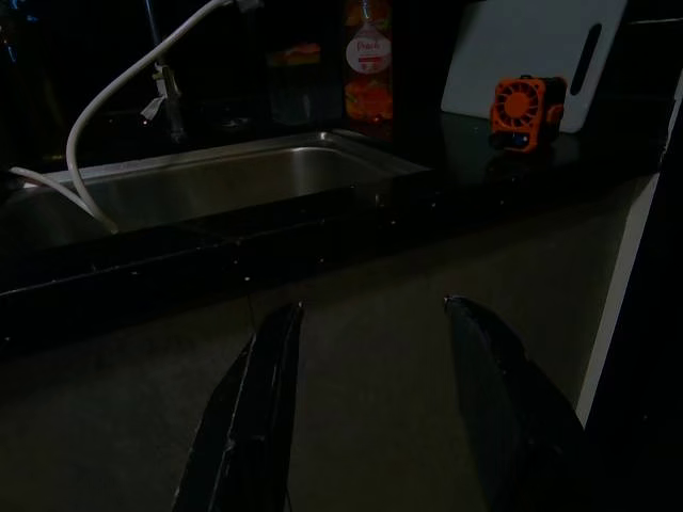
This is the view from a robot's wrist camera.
**Pixel (499,161) is how far from the camera in cm?**
Estimated at 52.1 cm.

**What's the distance from my viewpoint to pixel (48,374) in cm?**
Around 35.1 cm.

**camera to pixel (356,262) distance pls
Give it in cm.**
It's 43.7 cm away.

**In this picture, how far from the camera is pixel (347,217) in cm?**
It's roughly 39.3 cm from the lens.

**Could you estimate how much farther pixel (244,193) is from the camera than pixel (650,141) in cm?**
Pixel (244,193) is farther by 23.0 cm.

**Distance of pixel (356,262) relative to pixel (48,374) in cm?**
About 28.3 cm, straight-line.

**Pixel (455,45) closer than 200 cm to the lens? (Y/N)**
Y

